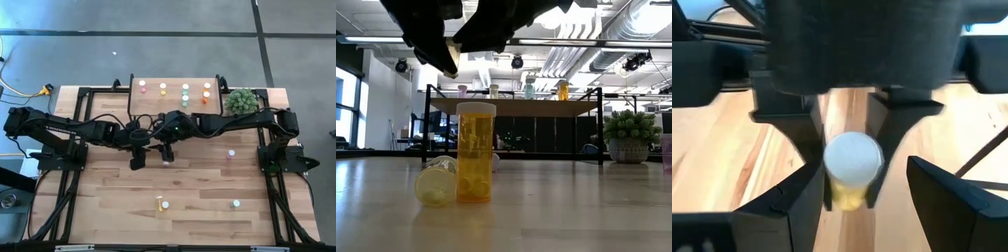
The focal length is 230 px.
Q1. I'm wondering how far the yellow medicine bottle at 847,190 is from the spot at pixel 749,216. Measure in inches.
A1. 3.0 inches

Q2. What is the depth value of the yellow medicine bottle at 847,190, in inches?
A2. 4.5 inches

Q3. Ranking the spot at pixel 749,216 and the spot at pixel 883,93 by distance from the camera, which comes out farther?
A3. The spot at pixel 883,93

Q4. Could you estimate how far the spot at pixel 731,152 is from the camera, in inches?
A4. 13.2 inches

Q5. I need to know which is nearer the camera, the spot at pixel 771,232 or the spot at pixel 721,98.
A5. The spot at pixel 771,232

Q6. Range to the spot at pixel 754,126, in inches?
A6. 14.4 inches

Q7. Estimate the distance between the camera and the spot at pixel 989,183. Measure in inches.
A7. 12.5 inches

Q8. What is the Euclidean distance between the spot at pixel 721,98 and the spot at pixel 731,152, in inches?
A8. 4.5 inches

